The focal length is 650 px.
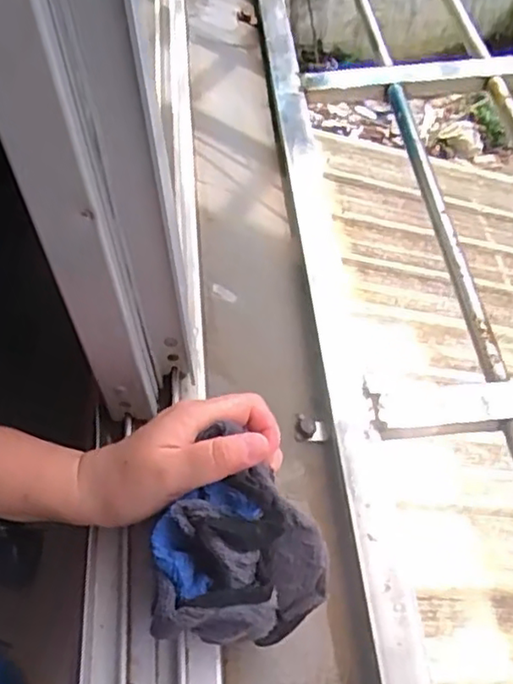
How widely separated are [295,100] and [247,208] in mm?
190

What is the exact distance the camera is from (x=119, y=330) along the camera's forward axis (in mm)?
374

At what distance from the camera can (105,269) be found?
0.331 metres

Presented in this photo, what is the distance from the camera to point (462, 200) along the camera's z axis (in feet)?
8.007

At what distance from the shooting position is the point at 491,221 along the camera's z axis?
2.382 m

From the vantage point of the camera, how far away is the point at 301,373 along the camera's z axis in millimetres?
546

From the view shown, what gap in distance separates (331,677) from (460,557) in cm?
130.5

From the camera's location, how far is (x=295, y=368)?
0.547 m

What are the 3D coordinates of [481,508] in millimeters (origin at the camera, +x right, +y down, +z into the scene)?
(565, 420, 1643)

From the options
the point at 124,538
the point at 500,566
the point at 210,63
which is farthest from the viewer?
the point at 500,566

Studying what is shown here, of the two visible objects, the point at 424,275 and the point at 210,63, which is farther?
the point at 424,275

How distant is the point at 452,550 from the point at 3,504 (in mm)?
1434

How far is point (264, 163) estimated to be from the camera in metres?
0.724

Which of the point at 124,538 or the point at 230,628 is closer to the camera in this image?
the point at 230,628

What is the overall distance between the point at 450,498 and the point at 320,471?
1.261m

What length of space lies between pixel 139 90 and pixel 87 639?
293mm

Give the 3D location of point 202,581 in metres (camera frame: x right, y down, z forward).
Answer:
(-0.027, 0.119, 0.319)

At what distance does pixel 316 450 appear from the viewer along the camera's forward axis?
50.7cm

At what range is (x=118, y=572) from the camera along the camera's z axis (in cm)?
38.2

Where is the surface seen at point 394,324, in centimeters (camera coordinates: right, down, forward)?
(40.8, -5.2, 196.7)

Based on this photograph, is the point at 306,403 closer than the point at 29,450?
No

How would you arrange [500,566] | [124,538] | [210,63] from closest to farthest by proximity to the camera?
[124,538], [210,63], [500,566]

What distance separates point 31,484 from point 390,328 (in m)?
1.677
